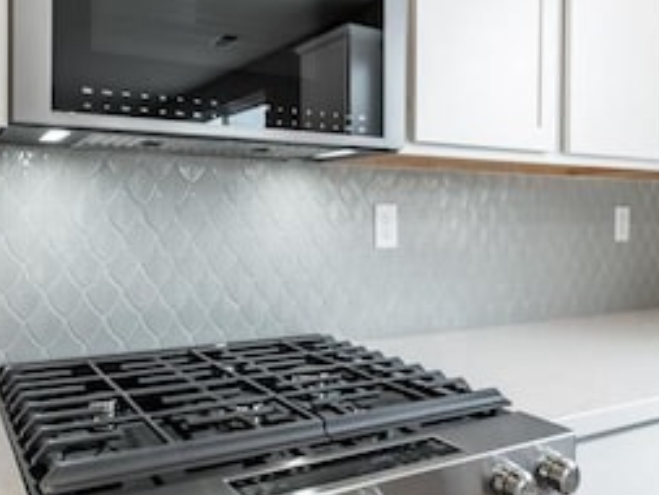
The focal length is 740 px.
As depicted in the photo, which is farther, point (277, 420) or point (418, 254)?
point (418, 254)

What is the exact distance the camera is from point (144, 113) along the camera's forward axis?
1.16m

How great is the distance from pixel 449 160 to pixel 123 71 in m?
0.82

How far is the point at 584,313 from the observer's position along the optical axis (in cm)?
243

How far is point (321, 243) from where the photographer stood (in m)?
1.83

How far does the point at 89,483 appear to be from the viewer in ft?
2.92

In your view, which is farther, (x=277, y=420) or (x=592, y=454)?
(x=592, y=454)

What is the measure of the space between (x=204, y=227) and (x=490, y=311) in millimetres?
942

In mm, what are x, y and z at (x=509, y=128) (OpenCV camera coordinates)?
(391, -267, 1692)

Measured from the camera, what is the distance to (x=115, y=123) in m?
1.12

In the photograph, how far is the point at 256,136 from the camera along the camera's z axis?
127 centimetres

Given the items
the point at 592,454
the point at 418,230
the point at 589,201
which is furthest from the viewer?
the point at 589,201

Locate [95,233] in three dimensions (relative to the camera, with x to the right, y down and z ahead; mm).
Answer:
(-484, -31, 1480)

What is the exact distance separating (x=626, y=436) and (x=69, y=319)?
1.09 meters

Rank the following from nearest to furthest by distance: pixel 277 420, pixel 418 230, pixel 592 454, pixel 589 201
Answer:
pixel 277 420, pixel 592 454, pixel 418 230, pixel 589 201

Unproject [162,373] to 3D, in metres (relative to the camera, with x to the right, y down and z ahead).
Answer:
(-0.31, 0.23, 1.35)

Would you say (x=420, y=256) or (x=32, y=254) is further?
(x=420, y=256)

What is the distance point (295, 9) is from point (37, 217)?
25.2 inches

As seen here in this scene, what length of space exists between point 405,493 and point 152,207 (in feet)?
2.69

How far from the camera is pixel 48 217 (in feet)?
4.67

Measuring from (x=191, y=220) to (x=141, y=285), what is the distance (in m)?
0.18

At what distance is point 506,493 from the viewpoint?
3.73 ft

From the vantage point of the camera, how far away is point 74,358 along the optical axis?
4.77ft
